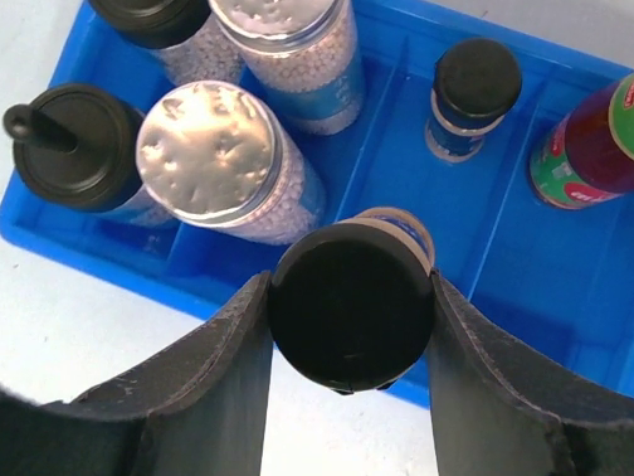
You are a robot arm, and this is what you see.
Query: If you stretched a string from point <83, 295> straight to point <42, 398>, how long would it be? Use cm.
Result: Close to 7.6 centimetres.
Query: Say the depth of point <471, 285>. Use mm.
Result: 309 millimetres from the camera.
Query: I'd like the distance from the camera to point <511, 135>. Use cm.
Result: The camera is 34.2 centimetres from point <511, 135>.
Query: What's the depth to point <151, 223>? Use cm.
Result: Point <151, 223> sits about 34.3 centimetres away.
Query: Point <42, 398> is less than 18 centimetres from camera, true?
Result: No.
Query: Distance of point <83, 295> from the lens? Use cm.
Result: The camera is 38.7 centimetres from point <83, 295>.
